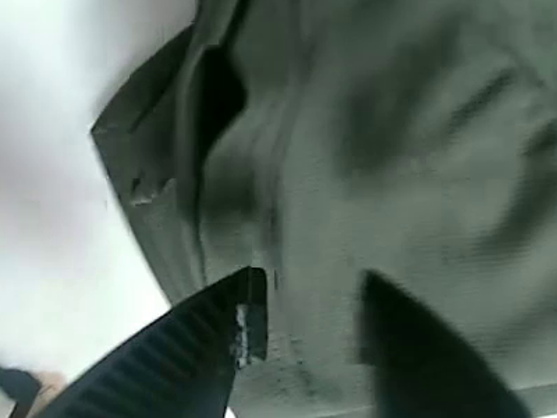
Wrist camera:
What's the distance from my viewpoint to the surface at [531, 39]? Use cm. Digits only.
14.0

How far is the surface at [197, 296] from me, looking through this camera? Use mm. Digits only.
124

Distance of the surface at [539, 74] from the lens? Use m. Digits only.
0.140

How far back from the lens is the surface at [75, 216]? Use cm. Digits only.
15.7

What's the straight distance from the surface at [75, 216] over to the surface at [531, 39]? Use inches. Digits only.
4.5

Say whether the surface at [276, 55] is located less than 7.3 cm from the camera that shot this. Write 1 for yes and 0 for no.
0

